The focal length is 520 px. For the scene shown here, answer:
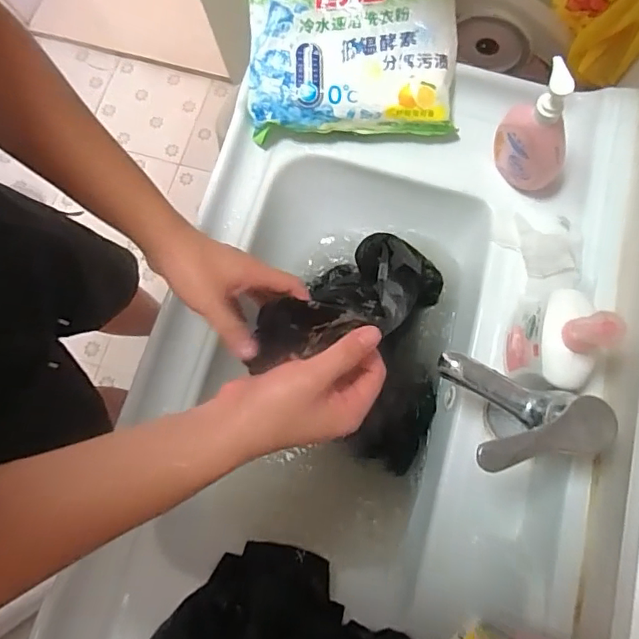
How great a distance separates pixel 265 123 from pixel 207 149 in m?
0.97

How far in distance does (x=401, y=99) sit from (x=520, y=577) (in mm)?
540

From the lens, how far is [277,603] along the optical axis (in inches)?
21.87

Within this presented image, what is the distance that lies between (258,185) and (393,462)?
1.230 ft

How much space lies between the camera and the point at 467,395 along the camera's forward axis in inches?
22.89

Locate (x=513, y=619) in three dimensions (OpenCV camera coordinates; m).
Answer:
(0.190, 0.285, 0.530)

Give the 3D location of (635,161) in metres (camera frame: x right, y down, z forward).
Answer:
(0.368, -0.183, 0.548)

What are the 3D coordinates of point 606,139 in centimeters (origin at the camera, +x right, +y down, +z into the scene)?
(35.1, -21.9, 57.6)

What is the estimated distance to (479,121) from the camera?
62.1cm

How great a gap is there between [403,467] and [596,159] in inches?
17.33

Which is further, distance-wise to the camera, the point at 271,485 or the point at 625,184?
the point at 271,485

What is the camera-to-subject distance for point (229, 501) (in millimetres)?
644

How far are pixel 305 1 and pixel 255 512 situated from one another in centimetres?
60.9

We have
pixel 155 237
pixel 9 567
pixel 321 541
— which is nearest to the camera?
pixel 9 567

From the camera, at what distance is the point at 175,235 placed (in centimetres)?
46.2

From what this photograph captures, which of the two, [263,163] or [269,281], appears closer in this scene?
[269,281]

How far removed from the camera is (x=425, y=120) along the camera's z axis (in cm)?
60.6

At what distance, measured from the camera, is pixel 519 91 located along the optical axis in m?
0.60

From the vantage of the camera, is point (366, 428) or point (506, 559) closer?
point (506, 559)

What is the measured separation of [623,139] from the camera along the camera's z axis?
1.840 ft

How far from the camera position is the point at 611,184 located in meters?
0.56

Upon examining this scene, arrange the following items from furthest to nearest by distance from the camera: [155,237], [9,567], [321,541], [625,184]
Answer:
[321,541], [625,184], [155,237], [9,567]

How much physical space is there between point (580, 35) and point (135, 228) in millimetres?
616
